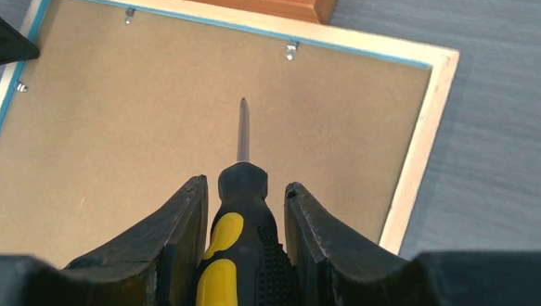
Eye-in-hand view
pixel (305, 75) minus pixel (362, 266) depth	26 centimeters
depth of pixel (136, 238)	9 centimeters
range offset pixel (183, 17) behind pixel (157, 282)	30 centimeters
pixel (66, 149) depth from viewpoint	39 centimeters
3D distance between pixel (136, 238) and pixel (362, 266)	5 centimeters
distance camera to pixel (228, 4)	34 centimeters
